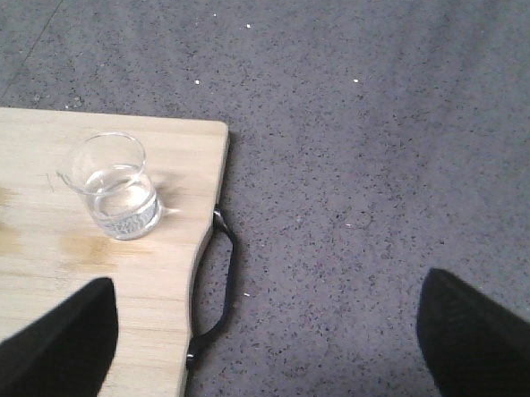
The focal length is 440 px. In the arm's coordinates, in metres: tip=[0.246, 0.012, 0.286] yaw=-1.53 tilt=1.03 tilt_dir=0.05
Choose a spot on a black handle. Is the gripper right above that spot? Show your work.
Black handle: pixel (200, 342)
Where the gripper would land: below the picture
Gap right in the picture: about -0.049 m
Gap up in the picture: about 0.046 m
Picture right, in the arm's axes = (cos(yaw), sin(yaw)) = (cos(-1.53), sin(-1.53)) = (0.041, -0.999)
Picture up, in the arm's axes = (-sin(yaw), cos(yaw)) = (0.999, 0.041)
Move = gap right * picture right + gap up * picture up = -0.049 * (0.041, -0.999) + 0.046 * (0.999, 0.041) = (0.044, 0.051) m
Target = tip + move = (0.246, 0.012) + (0.044, 0.051) = (0.290, 0.063) m
Distance to move = sqrt(0.044^2 + 0.051^2) = 0.067 m
Lined up (within 0.02 m)? 0.067 >= 0.02, so no
